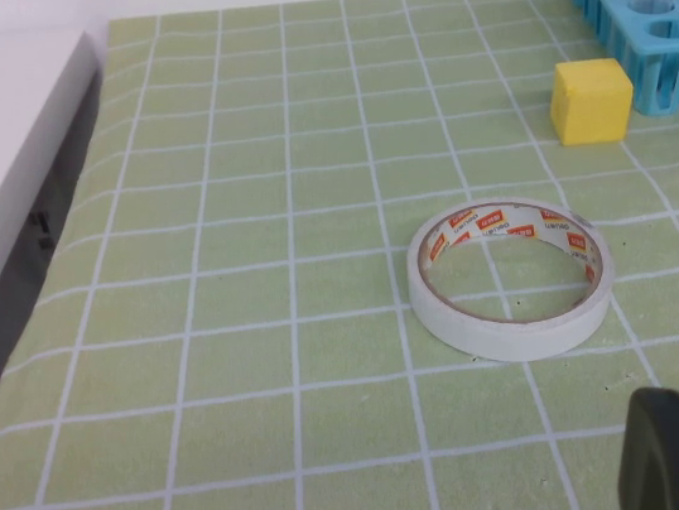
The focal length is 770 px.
In a frame centered on the tape roll with image x pointing right, is the x coordinate of the yellow cube at pixel <592, 100> positive or negative?
Answer: positive
If someone said the yellow cube at pixel <592, 100> is to the right of the tape roll in this photo, would they be right?
Answer: yes
If you index the photo as a matrix with rows counted from the top, does the yellow cube at pixel <592, 100> sit in an earlier row than the tape roll?
Answer: yes
